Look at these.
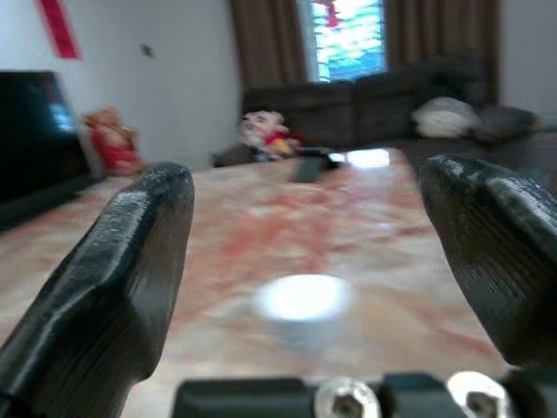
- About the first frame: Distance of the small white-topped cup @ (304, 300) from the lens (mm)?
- 348 mm
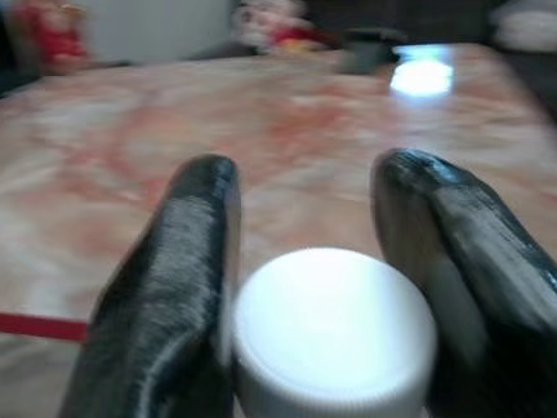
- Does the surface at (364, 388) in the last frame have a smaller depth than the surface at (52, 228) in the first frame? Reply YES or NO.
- YES
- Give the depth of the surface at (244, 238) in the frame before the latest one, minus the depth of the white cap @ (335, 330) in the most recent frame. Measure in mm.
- 449 mm
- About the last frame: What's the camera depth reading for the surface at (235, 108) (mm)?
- 730 mm
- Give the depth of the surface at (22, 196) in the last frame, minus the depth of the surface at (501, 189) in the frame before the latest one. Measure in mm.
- 418 mm
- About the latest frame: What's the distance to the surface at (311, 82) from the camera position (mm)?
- 818 mm
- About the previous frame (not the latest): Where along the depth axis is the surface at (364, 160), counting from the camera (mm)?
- 830 mm
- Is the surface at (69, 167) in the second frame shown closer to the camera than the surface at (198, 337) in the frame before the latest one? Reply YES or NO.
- NO
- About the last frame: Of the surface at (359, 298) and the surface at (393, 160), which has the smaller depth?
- the surface at (359, 298)
